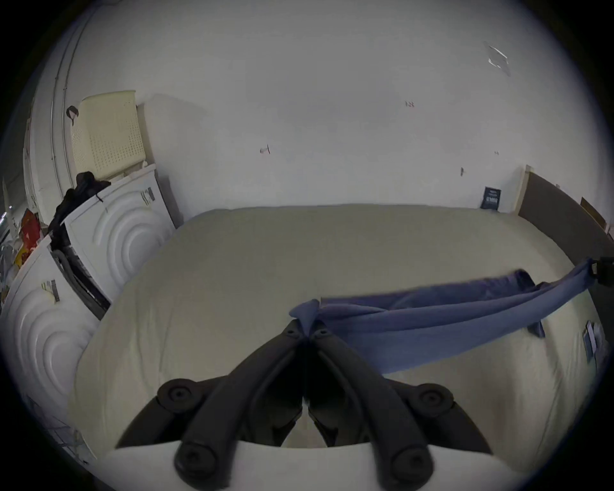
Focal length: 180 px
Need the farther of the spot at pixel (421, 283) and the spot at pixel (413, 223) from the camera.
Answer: The spot at pixel (413, 223)
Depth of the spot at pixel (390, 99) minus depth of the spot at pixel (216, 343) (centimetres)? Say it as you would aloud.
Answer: Twenty-four centimetres
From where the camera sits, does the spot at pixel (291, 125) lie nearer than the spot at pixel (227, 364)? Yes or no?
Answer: No
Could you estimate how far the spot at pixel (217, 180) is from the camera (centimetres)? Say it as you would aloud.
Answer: Eighty-one centimetres
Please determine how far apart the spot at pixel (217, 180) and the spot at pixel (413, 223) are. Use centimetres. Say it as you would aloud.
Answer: Ninety-one centimetres
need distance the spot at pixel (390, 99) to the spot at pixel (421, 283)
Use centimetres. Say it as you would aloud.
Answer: Seventy-one centimetres
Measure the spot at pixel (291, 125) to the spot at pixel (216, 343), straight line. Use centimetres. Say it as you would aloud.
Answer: Seventy-nine centimetres
